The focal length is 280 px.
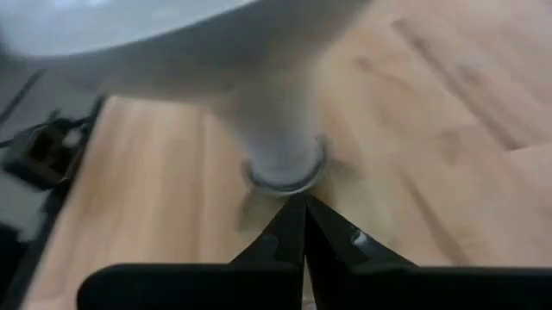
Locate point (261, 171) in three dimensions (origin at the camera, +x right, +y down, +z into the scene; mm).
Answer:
(-11, 10, 195)

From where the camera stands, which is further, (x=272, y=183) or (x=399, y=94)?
(x=399, y=94)

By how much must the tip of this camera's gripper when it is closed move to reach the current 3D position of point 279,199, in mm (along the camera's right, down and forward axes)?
(-9, 13, 98)

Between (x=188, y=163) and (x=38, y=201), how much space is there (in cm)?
15.6

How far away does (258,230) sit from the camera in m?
0.196

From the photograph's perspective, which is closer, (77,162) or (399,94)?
(399,94)

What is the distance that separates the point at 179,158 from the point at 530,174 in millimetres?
265

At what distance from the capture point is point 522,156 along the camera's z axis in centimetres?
18.2

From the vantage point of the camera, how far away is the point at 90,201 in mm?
253

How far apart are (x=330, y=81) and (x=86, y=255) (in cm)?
26.0

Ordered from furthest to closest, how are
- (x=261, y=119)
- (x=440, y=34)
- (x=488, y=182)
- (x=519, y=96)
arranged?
(x=440, y=34)
(x=519, y=96)
(x=488, y=182)
(x=261, y=119)

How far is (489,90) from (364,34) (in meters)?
0.142

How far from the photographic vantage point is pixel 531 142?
186 millimetres

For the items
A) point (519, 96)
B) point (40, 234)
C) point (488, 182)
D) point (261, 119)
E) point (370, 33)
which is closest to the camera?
point (261, 119)

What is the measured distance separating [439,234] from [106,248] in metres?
0.238

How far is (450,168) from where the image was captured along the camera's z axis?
0.619 feet

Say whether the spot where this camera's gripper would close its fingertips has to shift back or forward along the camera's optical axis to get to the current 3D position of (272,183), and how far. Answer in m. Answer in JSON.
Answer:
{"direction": "forward", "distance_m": 0.094}

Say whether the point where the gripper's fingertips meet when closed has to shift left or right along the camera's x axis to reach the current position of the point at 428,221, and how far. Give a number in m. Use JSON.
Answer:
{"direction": "right", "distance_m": 0.083}

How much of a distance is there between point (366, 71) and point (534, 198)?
166 millimetres

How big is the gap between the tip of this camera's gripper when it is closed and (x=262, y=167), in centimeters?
8.1

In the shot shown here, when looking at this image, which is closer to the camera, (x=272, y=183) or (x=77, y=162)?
(x=272, y=183)

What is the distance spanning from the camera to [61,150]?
0.881 feet

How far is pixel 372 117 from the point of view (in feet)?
0.767

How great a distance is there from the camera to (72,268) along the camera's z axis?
0.214 m

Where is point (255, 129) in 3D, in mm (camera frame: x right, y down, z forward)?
(-11, -14, 141)

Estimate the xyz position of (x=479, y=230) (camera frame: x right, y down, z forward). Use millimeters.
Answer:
(118, 43, 161)

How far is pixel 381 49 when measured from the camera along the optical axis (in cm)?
28.6
